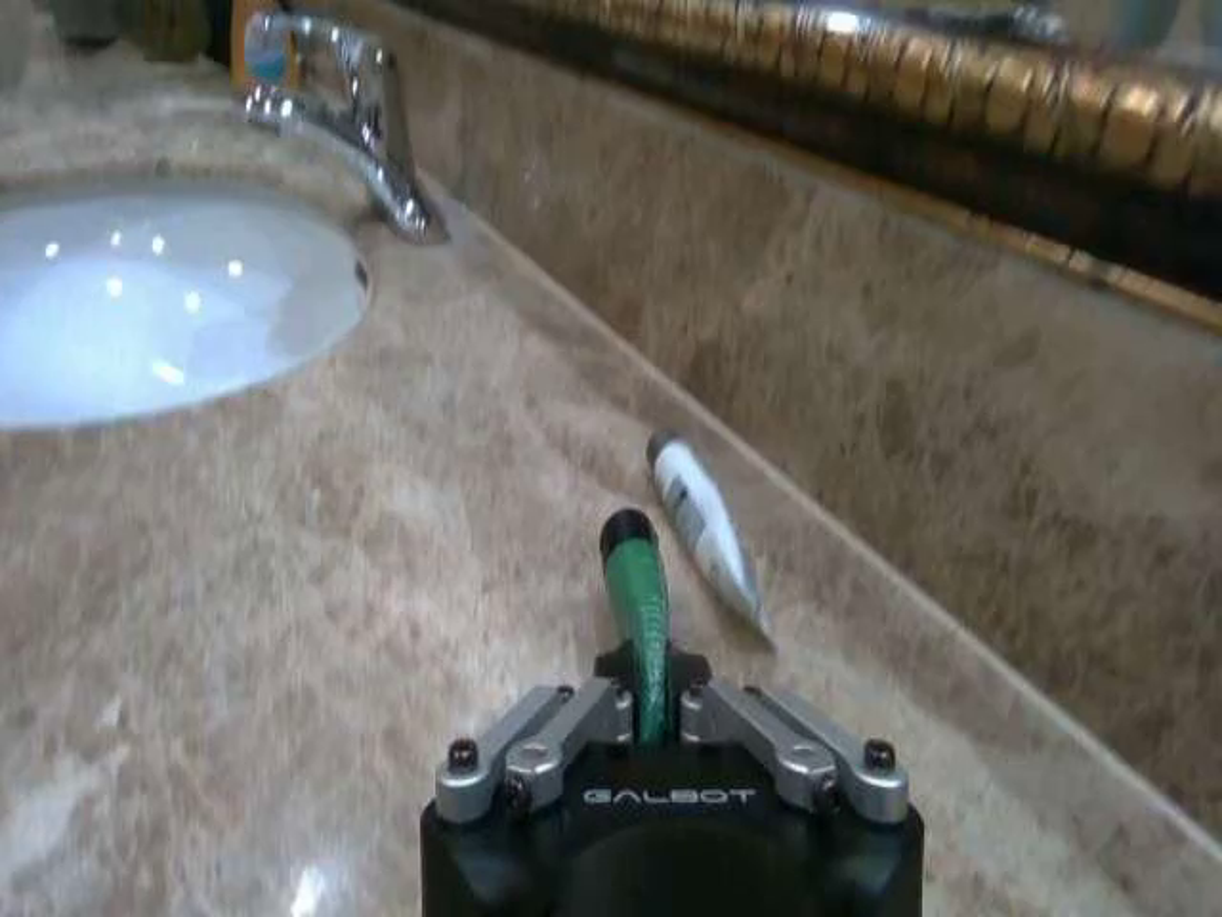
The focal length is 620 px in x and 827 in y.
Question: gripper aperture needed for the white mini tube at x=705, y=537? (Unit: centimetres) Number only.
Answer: 2.6

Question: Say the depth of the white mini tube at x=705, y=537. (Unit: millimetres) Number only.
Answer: 289

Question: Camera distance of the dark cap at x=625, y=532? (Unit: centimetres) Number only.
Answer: 25.3

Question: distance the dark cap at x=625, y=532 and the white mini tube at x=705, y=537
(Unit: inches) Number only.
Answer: 2.1

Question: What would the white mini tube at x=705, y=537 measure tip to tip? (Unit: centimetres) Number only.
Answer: 10.3

